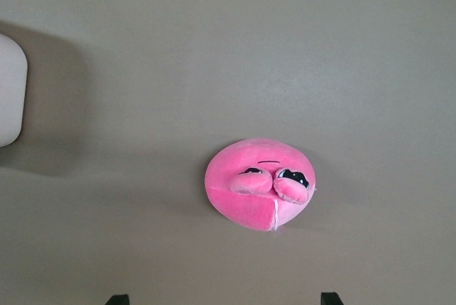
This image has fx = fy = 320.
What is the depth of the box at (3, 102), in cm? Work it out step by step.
Physical size ≈ 18.9 cm
Edges: (3, 35), (3, 146)
Size in the image = 146 − 35 = 111 px
Depth = focal length × physical size ÷ size in the image = 320 × 18.9 ÷ 111 = 54.5 cm
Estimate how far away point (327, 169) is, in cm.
63.0
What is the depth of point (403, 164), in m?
0.630
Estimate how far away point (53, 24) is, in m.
0.569
